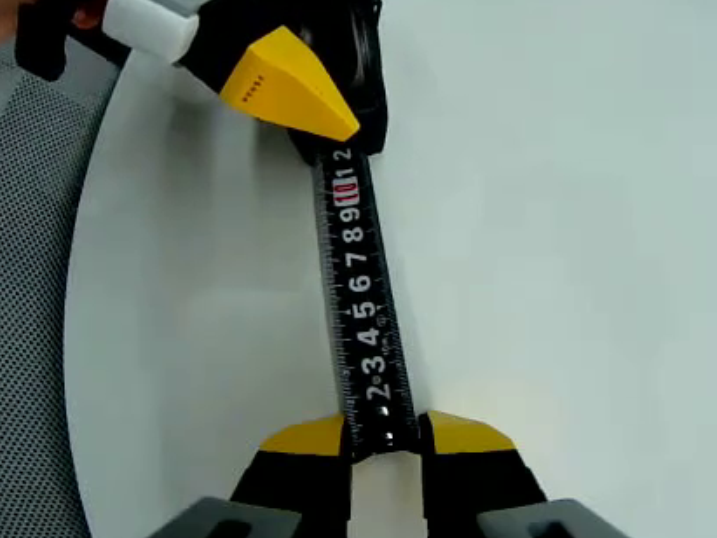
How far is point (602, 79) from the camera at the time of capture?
0.165m

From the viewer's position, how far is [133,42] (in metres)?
0.086

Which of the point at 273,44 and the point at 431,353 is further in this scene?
the point at 431,353

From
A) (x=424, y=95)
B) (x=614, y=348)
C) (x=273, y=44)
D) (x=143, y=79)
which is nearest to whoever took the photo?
(x=273, y=44)

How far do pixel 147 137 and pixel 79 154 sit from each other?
8.7 cm

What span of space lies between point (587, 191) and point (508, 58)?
0.095 metres

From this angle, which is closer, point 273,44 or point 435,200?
point 273,44

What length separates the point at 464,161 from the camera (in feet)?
0.522

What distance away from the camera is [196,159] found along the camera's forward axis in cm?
18.3

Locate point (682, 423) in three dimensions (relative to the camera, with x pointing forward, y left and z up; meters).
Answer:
(0.105, -0.141, -0.074)

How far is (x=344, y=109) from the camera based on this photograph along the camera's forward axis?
4.72 inches

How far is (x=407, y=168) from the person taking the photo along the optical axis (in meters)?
0.162

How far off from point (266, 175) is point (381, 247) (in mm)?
72

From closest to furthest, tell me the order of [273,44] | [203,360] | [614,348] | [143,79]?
1. [273,44]
2. [614,348]
3. [203,360]
4. [143,79]

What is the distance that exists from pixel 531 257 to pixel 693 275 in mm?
92

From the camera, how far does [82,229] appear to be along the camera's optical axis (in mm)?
184

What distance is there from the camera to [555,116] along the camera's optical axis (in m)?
0.161

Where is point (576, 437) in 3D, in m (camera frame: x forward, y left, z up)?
(0.116, -0.083, -0.068)

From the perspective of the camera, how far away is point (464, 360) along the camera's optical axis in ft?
0.436

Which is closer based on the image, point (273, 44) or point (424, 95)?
point (273, 44)

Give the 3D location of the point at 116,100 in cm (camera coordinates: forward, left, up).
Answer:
(22.1, 19.4, 12.5)

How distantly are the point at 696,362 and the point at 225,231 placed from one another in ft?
0.758

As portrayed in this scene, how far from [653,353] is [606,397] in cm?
3.1
